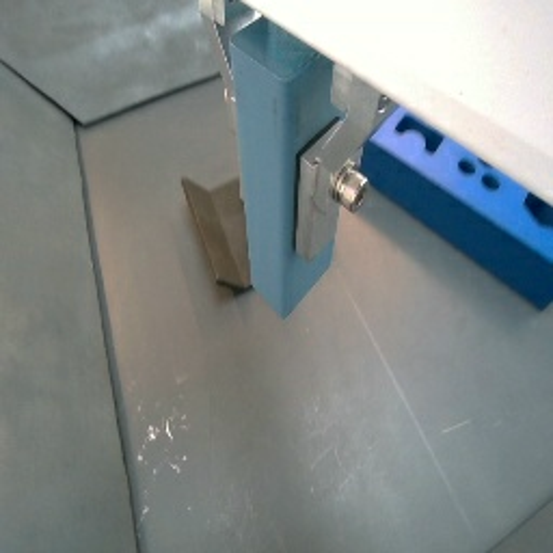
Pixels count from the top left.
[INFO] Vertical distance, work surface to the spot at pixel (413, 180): 3.8cm
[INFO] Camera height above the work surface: 31.7cm
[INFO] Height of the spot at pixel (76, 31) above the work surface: 7.3cm
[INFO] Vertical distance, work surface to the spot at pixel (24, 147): 5.5cm
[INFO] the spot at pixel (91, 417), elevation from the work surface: 2.6cm
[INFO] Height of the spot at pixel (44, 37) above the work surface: 7.6cm
